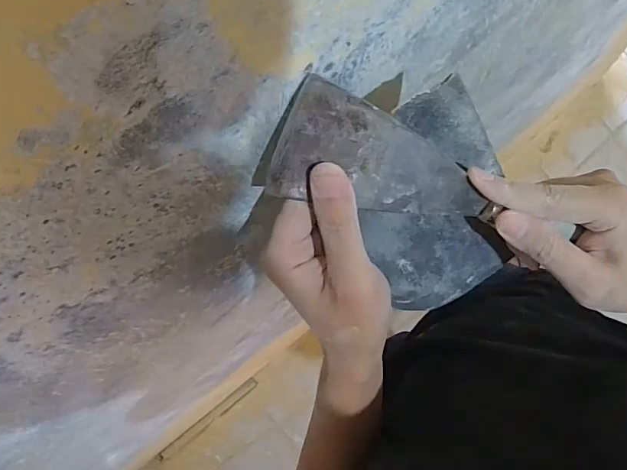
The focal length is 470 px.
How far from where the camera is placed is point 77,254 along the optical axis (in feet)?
0.65

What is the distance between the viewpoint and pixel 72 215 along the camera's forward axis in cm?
17.3

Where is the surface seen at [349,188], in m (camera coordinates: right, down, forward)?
(0.018, -0.024, 0.237)

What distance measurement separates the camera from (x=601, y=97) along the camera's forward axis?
135.7 centimetres

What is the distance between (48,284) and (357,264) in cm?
16.0

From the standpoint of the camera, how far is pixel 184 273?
317mm

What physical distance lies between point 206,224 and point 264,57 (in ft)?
0.42

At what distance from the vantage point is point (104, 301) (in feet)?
0.85

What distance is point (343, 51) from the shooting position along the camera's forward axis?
8.42 inches

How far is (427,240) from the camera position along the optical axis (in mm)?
281

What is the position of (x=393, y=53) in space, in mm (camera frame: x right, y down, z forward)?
(43, -102, 249)

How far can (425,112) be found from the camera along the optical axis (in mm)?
235

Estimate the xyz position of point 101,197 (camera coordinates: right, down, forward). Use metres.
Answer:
(-0.088, -0.014, 0.180)

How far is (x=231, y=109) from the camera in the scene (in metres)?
0.19
